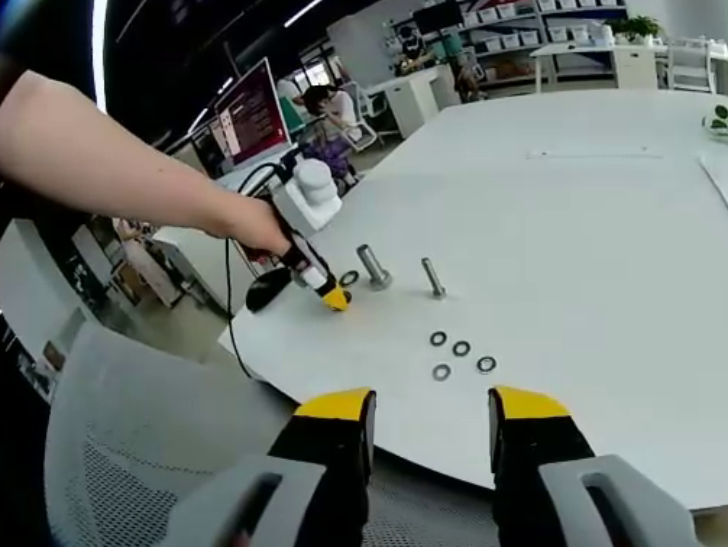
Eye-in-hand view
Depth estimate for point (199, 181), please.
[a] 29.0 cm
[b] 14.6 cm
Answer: [a]
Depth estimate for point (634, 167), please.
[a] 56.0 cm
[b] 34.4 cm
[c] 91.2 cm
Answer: [b]
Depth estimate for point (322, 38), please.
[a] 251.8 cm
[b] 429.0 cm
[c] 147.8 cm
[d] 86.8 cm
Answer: [b]
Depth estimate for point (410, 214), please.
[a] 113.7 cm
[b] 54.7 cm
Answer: [b]
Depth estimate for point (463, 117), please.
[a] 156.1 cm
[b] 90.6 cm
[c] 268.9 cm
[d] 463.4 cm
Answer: [b]
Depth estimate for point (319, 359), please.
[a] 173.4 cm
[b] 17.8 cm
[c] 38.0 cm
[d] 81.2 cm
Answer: [c]
